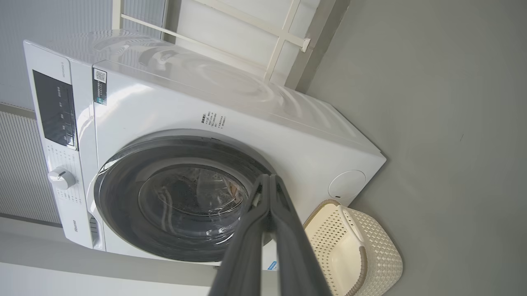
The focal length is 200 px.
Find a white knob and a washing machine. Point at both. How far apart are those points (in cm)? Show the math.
White knob: pixel (61, 178), depth ≈ 41.1 cm
Washing machine: pixel (167, 126), depth ≈ 38.8 cm
Difference across the image ≈ 26.5 cm
Depth difference = 41.1 - 38.8 = 2.3 cm
Straight-line distance = sqrt(difference across the image^2 + depth difference^2) = sqrt(26.5^2 + 2.3^2) = 26.6 cm
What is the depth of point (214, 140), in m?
0.378
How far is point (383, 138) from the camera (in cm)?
52.5
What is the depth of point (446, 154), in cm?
37.5
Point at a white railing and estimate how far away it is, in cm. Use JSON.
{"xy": [280, 32], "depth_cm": 81.8}
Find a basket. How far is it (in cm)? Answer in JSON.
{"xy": [337, 239], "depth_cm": 57.7}
